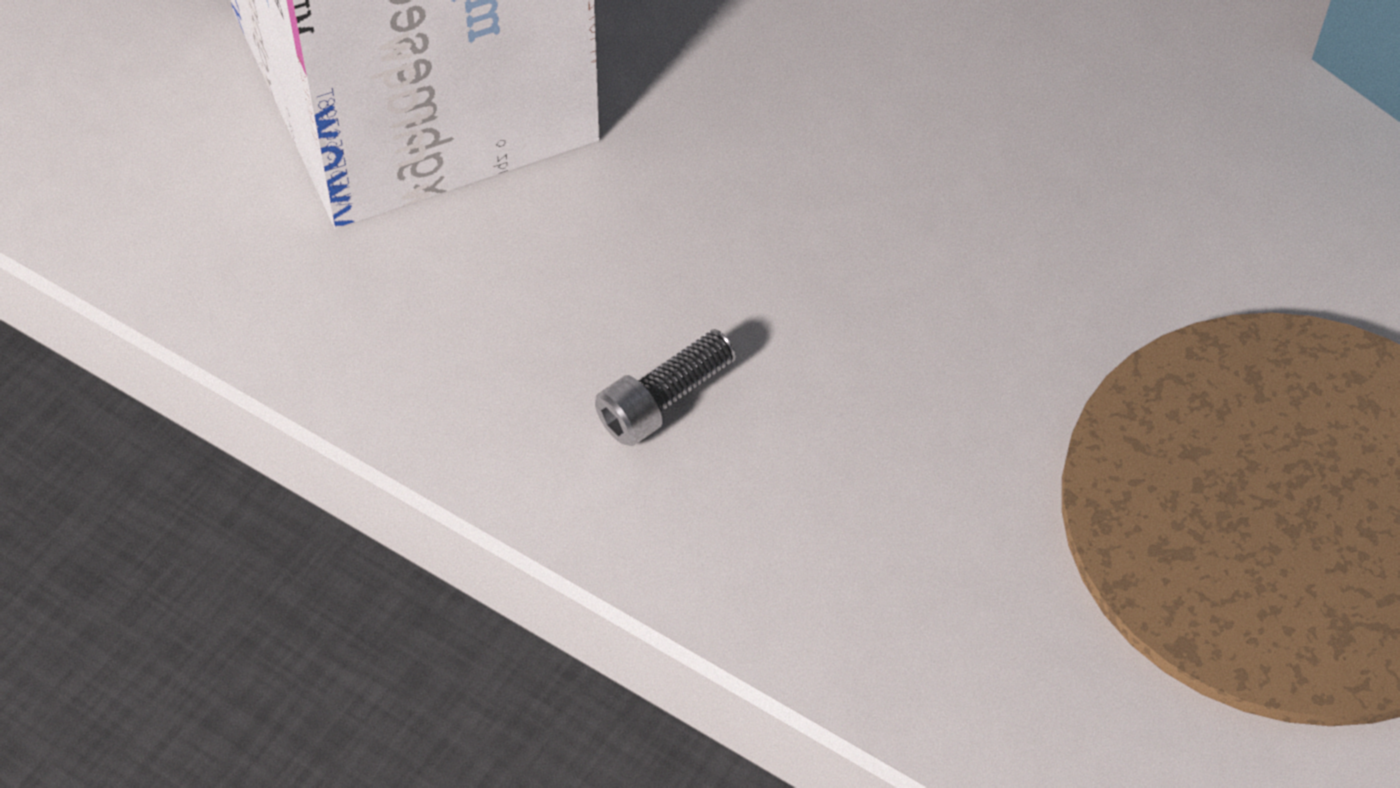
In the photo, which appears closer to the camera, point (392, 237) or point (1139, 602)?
point (1139, 602)

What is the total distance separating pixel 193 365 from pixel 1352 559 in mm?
230

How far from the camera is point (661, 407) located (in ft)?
1.52

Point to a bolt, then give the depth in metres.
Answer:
(660, 388), 0.462 metres

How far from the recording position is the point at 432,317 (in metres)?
0.48

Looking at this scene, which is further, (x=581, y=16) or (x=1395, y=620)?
(x=581, y=16)

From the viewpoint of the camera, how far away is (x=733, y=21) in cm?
53.1

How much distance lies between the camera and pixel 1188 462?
0.46m

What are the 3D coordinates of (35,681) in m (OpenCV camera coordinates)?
(-0.400, 0.173, 1.423)

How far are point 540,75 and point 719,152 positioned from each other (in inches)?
1.81

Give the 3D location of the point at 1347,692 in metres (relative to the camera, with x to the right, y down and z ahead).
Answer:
(0.118, 0.055, 0.432)

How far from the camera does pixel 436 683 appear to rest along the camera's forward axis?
4.676 ft

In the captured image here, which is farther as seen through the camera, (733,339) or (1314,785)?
(733,339)

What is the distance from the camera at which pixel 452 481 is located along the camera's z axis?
1.511ft

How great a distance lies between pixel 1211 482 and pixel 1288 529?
0.02 metres

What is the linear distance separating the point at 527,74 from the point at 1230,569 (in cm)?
17.1

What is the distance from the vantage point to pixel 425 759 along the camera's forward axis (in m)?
1.40

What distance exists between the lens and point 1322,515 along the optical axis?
45.4cm
